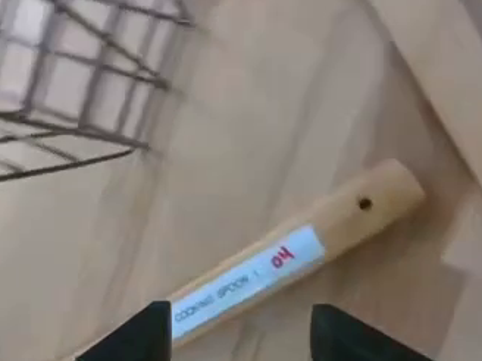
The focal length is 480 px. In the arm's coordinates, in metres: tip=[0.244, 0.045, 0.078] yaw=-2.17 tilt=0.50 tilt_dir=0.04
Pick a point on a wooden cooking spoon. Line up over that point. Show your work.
Wooden cooking spoon: pixel (291, 259)
Going straight down, the gripper lands at: (291, 308)
Error right in the picture ≈ 0.001 m
Error up in the picture ≈ 0.020 m
Picture right, in the arm's axes = (cos(yaw), sin(yaw)) = (cos(-2.17), sin(-2.17)) = (-0.564, -0.826)
Picture up, in the arm's axes = (-sin(yaw), cos(yaw)) = (0.826, -0.564)
Move = error right × picture right + error up × picture up = 0.001 × (-0.564, -0.826) + 0.020 × (0.826, -0.564) = (0.016, -0.012) m
New position = tip + move = (0.244, 0.045) + (0.016, -0.012) = (0.260, 0.033) m
Distance to move = √(0.016² + (-0.012)²) = 0.02000 m
Lined up before moving (within 0.02 m)? 0.02000 ≥ 0.02, so no
